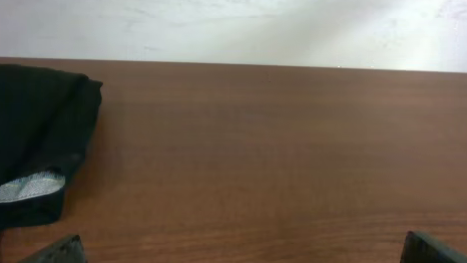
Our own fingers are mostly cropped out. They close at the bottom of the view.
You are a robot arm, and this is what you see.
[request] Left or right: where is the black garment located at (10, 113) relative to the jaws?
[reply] Left
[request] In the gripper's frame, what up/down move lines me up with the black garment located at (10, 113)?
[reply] Down by 48 mm
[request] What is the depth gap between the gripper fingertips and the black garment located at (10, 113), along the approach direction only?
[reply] 222 mm
